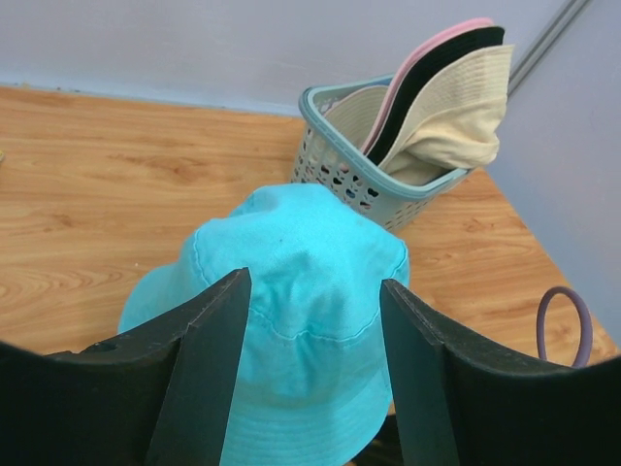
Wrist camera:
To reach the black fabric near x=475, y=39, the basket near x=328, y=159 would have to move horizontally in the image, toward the right.
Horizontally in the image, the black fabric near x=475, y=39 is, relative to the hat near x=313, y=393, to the right.
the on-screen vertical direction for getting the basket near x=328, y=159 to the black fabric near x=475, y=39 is up
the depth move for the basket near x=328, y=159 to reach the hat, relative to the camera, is closer
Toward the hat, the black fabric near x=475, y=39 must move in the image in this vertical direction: down.
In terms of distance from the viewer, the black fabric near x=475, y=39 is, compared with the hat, farther.
